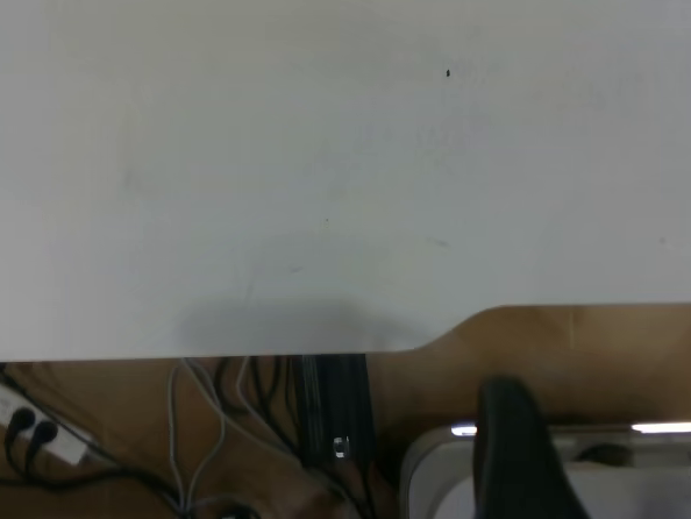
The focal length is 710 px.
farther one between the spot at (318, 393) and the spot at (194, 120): The spot at (318, 393)
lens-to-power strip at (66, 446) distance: 116.7 centimeters
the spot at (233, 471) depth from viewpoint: 117.8 centimeters
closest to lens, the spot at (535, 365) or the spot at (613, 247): The spot at (613, 247)
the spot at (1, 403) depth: 116.3 centimeters
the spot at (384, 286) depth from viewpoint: 40.2 centimeters
